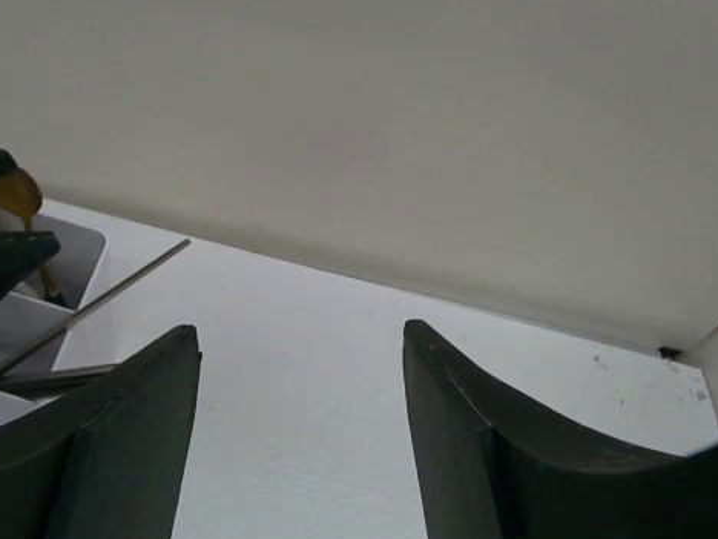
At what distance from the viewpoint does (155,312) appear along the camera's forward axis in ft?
1.606

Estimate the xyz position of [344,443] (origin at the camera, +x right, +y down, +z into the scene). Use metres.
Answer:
(-0.011, 0.130, 0.459)

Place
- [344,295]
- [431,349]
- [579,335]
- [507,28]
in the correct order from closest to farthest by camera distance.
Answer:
1. [431,349]
2. [507,28]
3. [344,295]
4. [579,335]

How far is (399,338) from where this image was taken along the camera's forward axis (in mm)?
536

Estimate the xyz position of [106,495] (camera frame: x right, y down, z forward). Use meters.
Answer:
(-0.036, 0.032, 0.085)

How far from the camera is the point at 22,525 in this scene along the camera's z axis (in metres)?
0.061

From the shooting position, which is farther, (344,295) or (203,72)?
(344,295)

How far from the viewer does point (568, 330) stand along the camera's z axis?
0.617m

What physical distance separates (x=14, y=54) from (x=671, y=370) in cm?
63.5

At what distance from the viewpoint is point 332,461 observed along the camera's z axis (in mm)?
447

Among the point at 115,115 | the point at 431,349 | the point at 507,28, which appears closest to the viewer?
the point at 431,349

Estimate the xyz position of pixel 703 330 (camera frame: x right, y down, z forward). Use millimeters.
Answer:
(335, 60, 608)

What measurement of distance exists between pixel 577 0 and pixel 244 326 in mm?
338

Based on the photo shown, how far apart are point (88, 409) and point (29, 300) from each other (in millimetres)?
293

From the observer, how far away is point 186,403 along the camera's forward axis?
0.434 ft

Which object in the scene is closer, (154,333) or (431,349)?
(431,349)

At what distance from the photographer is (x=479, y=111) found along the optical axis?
1.451 ft

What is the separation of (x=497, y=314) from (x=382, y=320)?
4.90 inches

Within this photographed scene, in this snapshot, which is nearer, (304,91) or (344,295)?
(304,91)

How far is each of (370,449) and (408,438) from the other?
0.110 ft

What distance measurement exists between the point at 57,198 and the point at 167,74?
0.631ft

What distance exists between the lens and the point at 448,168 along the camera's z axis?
0.483m

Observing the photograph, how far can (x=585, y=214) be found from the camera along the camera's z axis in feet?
1.668
